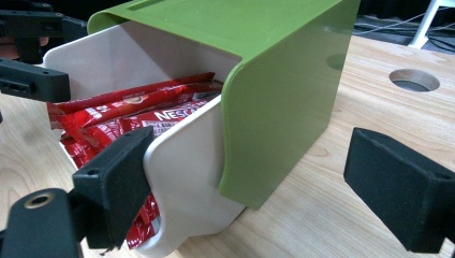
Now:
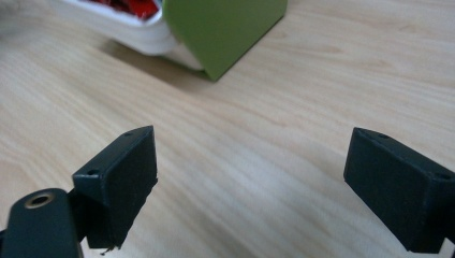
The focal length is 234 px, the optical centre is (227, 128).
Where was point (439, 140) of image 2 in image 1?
out of view
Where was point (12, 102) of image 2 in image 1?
hidden
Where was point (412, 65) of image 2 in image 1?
out of view
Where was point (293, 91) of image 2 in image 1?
[336, 235]
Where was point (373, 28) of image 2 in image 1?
[422, 155]
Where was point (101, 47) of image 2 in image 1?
hidden
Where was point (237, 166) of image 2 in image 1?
out of view
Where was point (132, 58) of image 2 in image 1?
hidden
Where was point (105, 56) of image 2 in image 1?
hidden
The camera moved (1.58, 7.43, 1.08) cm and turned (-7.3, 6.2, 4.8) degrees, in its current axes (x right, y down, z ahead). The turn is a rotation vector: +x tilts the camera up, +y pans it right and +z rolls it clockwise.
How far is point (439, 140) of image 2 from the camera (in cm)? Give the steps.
Same point in image 1: out of view, so can't triangulate
Depth by eye: about 13.5 cm
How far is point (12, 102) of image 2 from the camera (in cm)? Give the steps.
Same point in image 1: hidden, so can't triangulate
Depth by eye: about 18.9 cm
